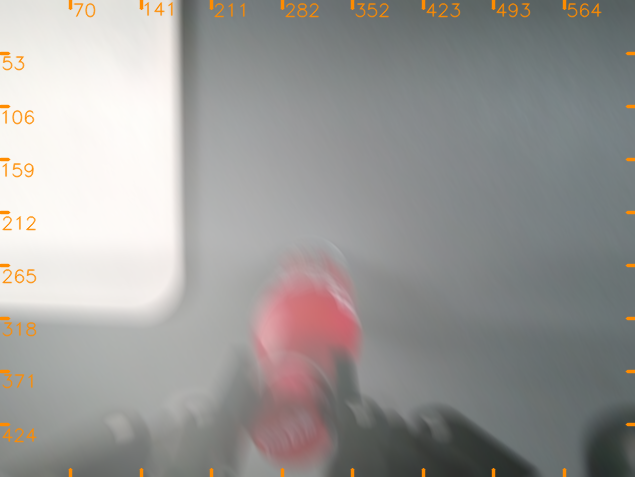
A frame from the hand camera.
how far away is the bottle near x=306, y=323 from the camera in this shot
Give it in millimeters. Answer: Depth: 190 millimeters.
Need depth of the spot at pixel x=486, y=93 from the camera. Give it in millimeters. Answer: I'd estimate 297 millimeters.
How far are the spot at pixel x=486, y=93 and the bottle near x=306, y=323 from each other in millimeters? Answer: roughly 211 millimeters
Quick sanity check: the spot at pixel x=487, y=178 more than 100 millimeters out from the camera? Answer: yes
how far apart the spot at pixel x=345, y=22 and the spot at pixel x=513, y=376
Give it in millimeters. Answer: Straight line: 282 millimeters.
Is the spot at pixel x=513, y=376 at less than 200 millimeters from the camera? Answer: no
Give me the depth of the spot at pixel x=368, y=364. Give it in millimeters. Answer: Depth: 329 millimeters.
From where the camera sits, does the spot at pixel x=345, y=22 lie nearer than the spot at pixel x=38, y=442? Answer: yes
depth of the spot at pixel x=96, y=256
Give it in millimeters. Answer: 319 millimeters.
